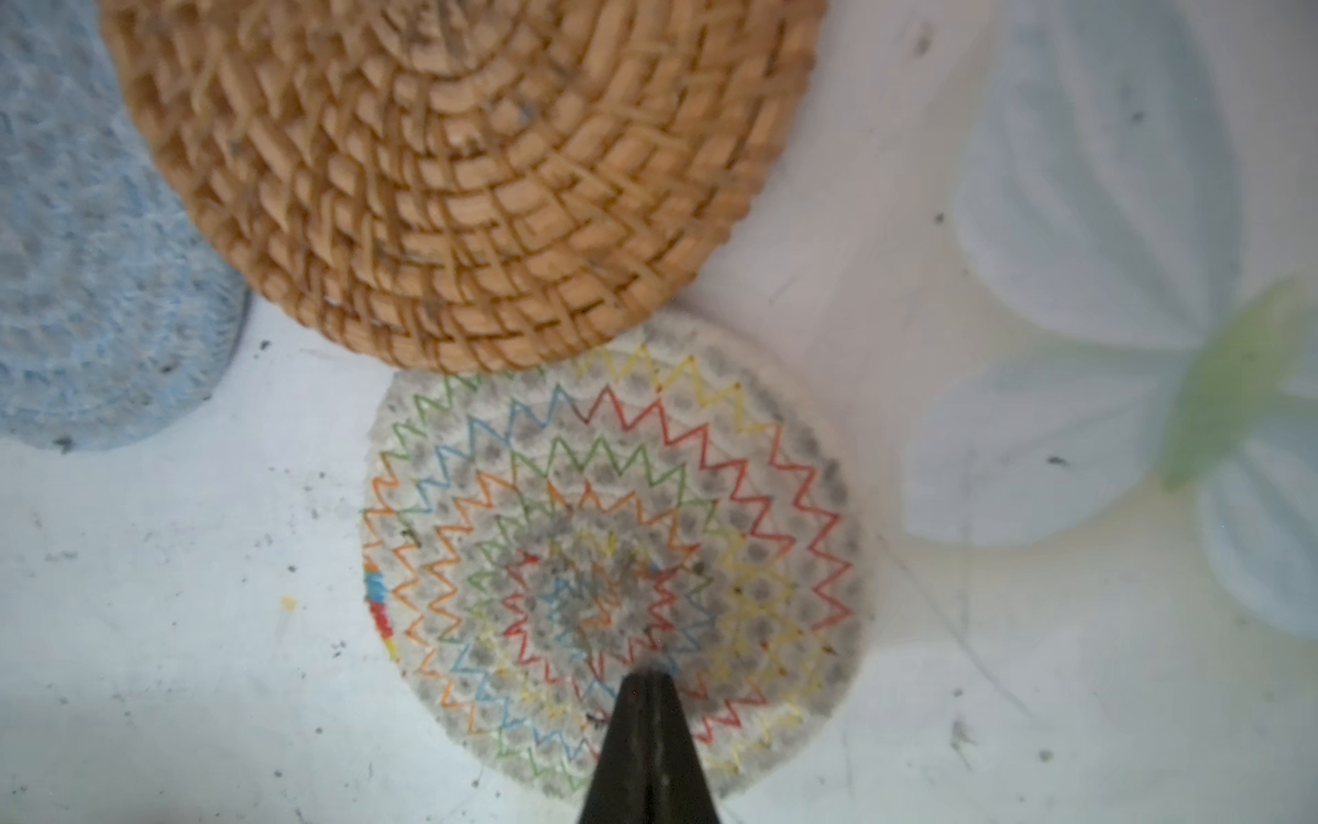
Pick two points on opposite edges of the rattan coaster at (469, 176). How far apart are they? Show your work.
Real size ≈ 10.0 cm
Opposite edges: (174, 186), (761, 186)
Size in pixels = 761 - 174 = 587 px
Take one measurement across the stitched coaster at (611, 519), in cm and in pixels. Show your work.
Real size ≈ 10.2 cm
Opposite edges: (377, 627), (858, 513)
Size in pixels = √((858 - 377)² + (627 - 513)²) = 494 px
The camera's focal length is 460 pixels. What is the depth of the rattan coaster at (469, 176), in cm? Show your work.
Depth = focal length · real size / size in pixels = 460 · 10.0 / 587 = 7.8 cm
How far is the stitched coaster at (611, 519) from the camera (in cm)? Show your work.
Depth = focal length · real size / size in pixels = 460 · 10.2 / 494 = 9.5 cm
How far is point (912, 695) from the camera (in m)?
0.10
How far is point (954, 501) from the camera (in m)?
0.08
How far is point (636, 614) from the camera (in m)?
0.09
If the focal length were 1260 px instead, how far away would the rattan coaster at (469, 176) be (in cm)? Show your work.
Depth = focal length · real size / size in pixels = 1260 · 10.0 / 587 = 21.5 cm
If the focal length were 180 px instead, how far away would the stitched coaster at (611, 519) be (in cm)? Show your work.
Depth = focal length · real size / size in pixels = 180 · 10.2 / 494 = 3.7 cm
